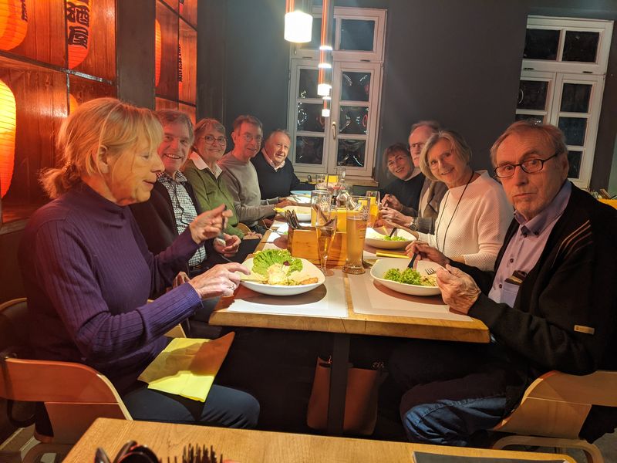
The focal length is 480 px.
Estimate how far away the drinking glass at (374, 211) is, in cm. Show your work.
Edge pixels: (373, 190), (373, 227)
Actual size ≈ 19.2 cm
Size in the image = 227 − 190 = 37 px
Depth = focal length × actual size / size in the image = 480 × 19.2 / 37 = 249.1 cm
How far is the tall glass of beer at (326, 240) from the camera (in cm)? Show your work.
Edge pixels: (323, 212), (324, 273)
Actual size ≈ 19.9 cm
Size in the image = √((324 − 323)² + (273 − 212)²) = 61 px
Depth = focal length × actual size / size in the image = 480 × 19.9 / 61 = 156.6 cm
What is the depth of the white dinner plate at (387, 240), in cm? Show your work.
Edge pixels: (365, 237), (415, 239)
Actual size ≈ 21.9 cm
Size in the image = √((415 − 365)² + (239 − 237)²) = 50 px
Depth = focal length × actual size / size in the image = 480 × 21.9 / 50 = 210.2 cm
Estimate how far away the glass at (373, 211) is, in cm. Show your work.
Edge pixels: (373, 190), (373, 227)
Actual size ≈ 19.4 cm
Size in the image = 227 − 190 = 37 px
Depth = focal length × actual size / size in the image = 480 × 19.4 / 37 = 251.7 cm
